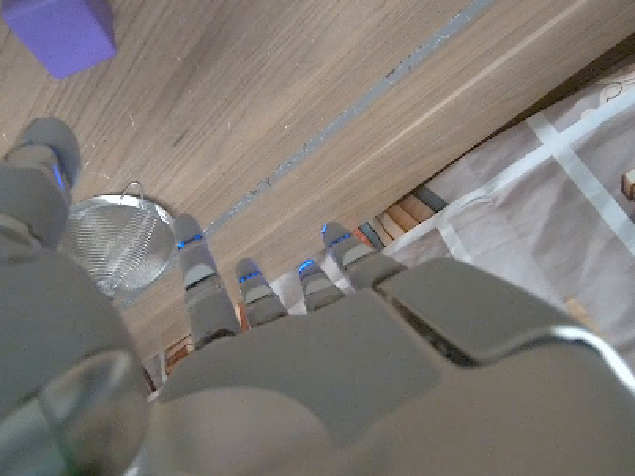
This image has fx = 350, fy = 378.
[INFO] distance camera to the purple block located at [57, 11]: 161 mm
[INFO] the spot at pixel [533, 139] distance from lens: 495 mm
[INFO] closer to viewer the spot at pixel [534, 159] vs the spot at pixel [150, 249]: the spot at pixel [150, 249]
